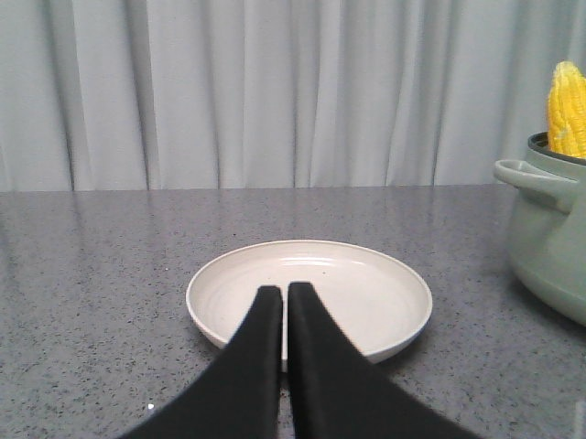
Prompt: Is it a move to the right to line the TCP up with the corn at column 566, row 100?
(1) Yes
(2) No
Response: (1)

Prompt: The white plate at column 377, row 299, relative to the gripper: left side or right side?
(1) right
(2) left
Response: (1)

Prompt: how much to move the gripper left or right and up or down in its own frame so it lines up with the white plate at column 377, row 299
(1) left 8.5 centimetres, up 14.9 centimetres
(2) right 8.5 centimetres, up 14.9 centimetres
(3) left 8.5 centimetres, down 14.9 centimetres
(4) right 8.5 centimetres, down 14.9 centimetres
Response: (4)

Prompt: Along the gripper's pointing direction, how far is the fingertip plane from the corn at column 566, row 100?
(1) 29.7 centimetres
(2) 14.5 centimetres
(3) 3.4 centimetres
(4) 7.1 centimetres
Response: (1)

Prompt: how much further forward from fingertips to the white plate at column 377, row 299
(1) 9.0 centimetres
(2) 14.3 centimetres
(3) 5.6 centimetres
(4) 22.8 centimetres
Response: (4)

